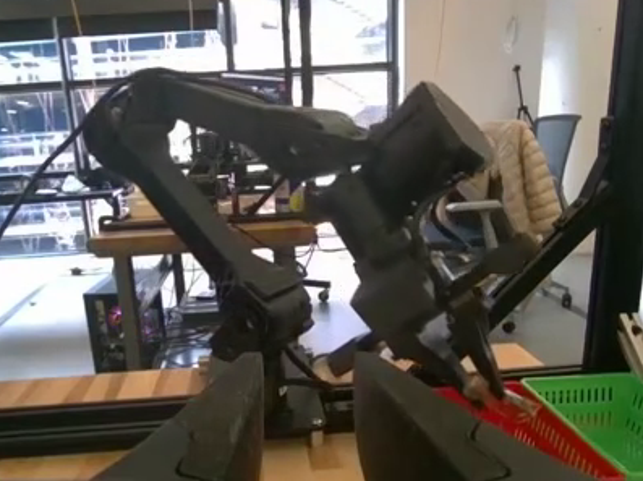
Query: How much reach is still needed along the approach axis to get level with the red basket at <543, 433>?
A) 63.5 cm
B) 28.9 cm
Result: B
Query: Report the horizontal and vertical correction that brings the gripper in line with the red basket at <543, 433>.
A) 23.1 cm to the right and 22.2 cm down
B) 23.1 cm to the right and 22.2 cm up
C) 23.1 cm to the left and 22.2 cm down
D) 23.1 cm to the left and 22.2 cm up
Result: A
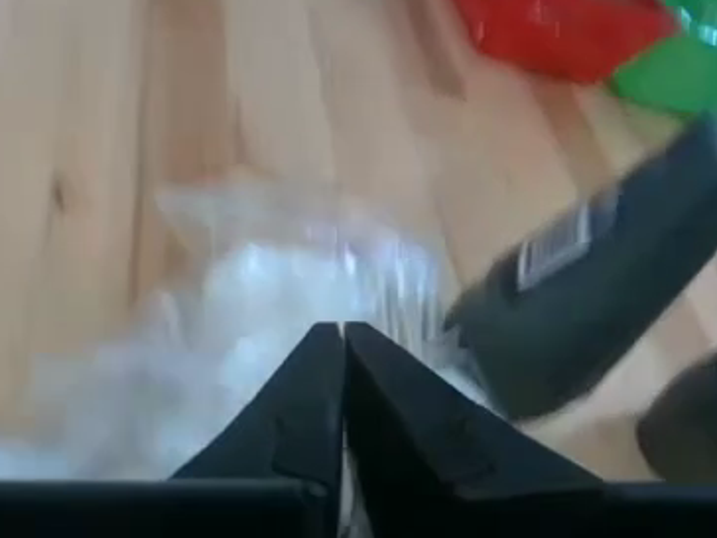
Query: How much reach is still needed along the approach axis to get level with the red basket at <566, 14>?
A) 39.5 cm
B) 27.1 cm
Result: B
Query: Report the horizontal and vertical correction that brings the gripper in line with the red basket at <566, 14>.
A) 13.8 cm to the right and 5.3 cm up
B) 13.8 cm to the left and 5.3 cm down
C) 13.8 cm to the right and 5.3 cm down
D) 13.8 cm to the left and 5.3 cm up
Result: A
